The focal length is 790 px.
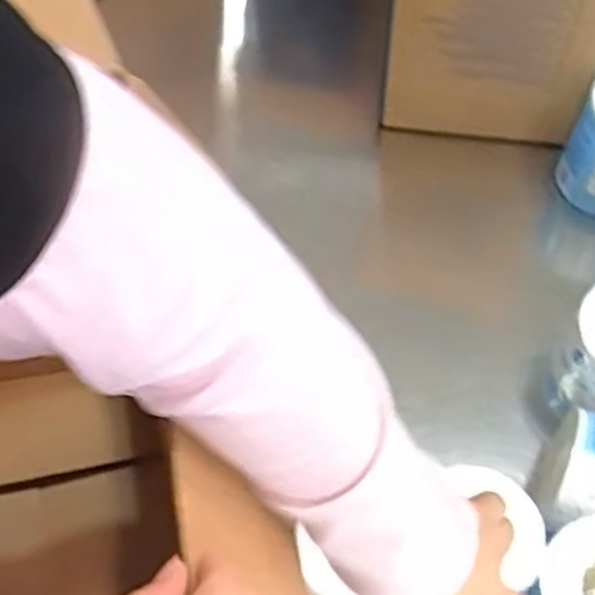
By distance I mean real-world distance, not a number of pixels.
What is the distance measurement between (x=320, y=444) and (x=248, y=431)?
3.3cm

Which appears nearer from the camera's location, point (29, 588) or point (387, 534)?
point (387, 534)

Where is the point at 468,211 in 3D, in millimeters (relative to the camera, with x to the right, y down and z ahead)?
(214, -106, 990)

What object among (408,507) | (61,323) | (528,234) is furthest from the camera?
(528,234)

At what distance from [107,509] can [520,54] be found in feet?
1.88

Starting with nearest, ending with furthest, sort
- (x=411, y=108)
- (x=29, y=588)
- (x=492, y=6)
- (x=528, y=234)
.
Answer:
(x=29, y=588) → (x=492, y=6) → (x=411, y=108) → (x=528, y=234)

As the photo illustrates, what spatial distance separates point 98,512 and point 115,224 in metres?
0.45

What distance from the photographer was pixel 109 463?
654mm

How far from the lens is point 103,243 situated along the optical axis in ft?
0.79

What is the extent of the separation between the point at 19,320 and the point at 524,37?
2.165 feet

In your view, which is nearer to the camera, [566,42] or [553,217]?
[566,42]

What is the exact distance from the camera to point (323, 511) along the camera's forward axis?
0.36 m

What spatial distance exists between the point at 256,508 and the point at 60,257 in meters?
0.19

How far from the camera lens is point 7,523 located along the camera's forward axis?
2.041ft

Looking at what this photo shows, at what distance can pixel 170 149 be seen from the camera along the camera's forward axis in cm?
27.1

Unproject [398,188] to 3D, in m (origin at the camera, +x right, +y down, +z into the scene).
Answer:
(0.125, -0.133, 0.990)

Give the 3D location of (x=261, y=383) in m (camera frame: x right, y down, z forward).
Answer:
(-0.014, 0.034, 0.308)

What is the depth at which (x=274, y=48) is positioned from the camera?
1.25 metres

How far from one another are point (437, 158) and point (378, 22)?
383 mm

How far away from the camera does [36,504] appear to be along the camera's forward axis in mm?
633

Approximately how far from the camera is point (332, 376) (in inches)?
13.32

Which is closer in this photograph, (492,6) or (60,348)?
(60,348)

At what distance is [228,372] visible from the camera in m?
0.30
